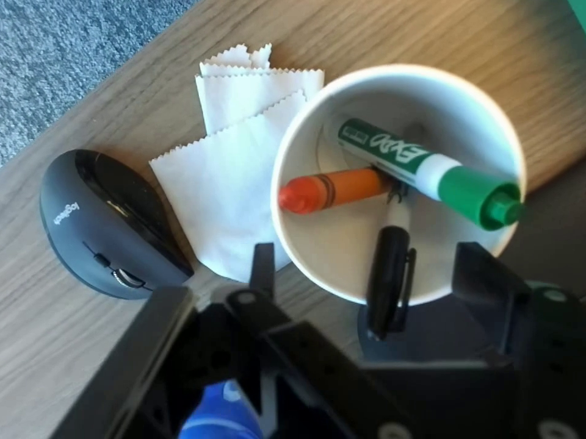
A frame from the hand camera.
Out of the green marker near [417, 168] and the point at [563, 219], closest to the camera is the green marker near [417, 168].
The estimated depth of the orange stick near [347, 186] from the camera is 18.7 cm.
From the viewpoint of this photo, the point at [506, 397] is 8.8 cm away.
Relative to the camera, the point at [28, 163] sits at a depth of 28.8 cm.
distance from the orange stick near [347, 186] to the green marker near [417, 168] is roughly 3.0 cm
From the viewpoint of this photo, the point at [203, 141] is 26.5 cm away.
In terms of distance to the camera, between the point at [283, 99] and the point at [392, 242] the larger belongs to the point at [283, 99].
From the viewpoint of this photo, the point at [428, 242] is 19.0 cm away.
